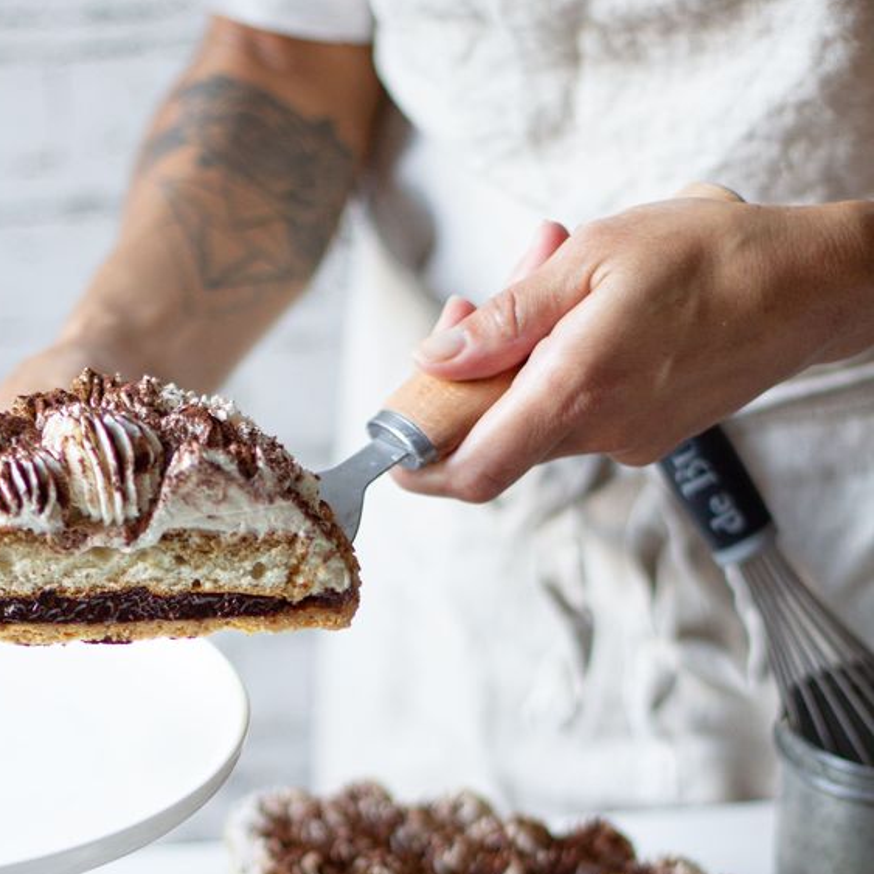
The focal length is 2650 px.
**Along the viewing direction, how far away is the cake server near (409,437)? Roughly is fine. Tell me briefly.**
It's about 67 cm away.

